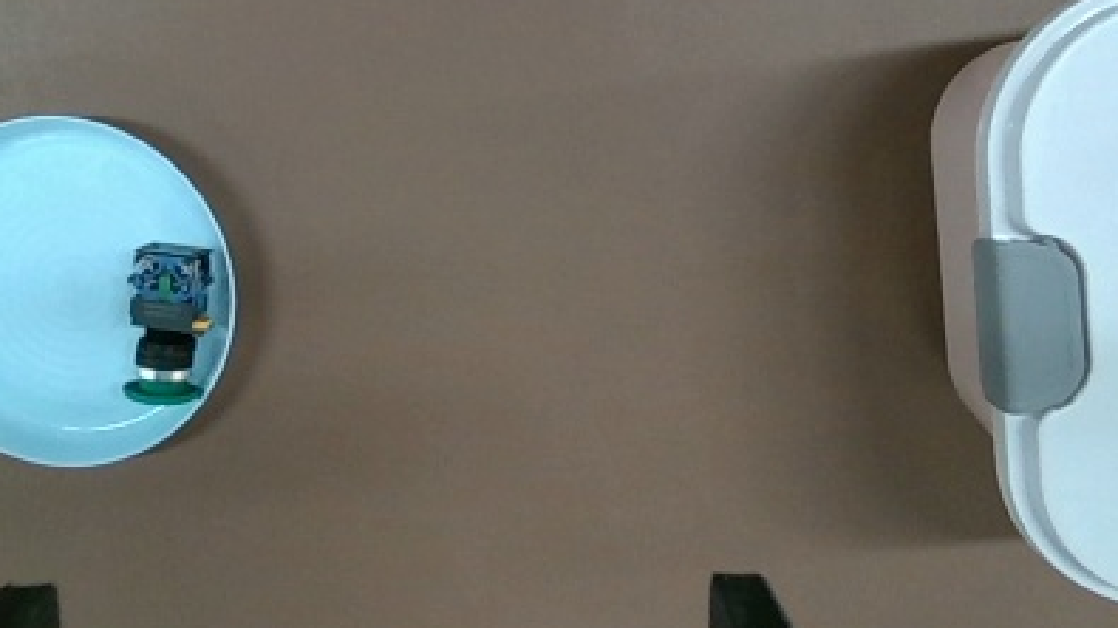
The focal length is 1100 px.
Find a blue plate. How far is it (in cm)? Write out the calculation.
Location: (21, 227)
Edges: (60, 117), (60, 465)
Span in pixels = 465 - 117 = 348 px
Physical span ~ 18.3 cm
Depth = focal length * physical span / span in pixels = 1100 * 18.3 / 348 = 57.8 cm
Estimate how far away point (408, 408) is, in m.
0.576
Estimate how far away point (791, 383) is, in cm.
55.9
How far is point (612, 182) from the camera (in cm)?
55.3
